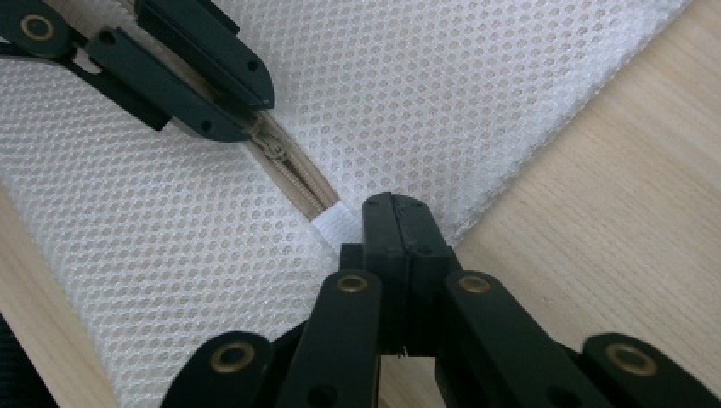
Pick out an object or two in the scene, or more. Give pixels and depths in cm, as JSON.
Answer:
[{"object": "beige zipper", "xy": [298, 182], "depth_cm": 12.0}]

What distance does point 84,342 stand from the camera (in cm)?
11.9

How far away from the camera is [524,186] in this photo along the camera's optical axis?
11.2cm

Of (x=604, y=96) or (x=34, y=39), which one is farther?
(x=604, y=96)

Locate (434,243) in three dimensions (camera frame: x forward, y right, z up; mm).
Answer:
(72, 15, -8)

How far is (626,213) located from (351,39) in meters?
0.102

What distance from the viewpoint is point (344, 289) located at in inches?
2.54

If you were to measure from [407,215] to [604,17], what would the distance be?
0.318 ft

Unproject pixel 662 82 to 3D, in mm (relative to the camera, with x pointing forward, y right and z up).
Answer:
(113, 93, 37)

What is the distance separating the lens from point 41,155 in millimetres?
134

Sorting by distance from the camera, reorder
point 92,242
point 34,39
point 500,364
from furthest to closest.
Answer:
point 92,242 > point 34,39 > point 500,364

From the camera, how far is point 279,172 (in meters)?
0.121

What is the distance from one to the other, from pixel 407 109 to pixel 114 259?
0.107m

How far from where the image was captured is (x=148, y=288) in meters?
0.118

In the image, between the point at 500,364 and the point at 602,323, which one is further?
the point at 602,323

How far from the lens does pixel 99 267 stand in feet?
0.397

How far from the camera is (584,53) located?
4.45 inches

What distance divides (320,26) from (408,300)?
10.2 cm
